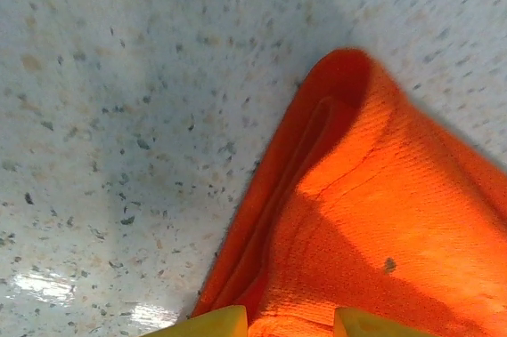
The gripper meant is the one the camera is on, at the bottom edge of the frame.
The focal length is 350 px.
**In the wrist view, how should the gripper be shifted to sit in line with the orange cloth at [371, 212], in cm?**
right by 3.1, up by 0.7

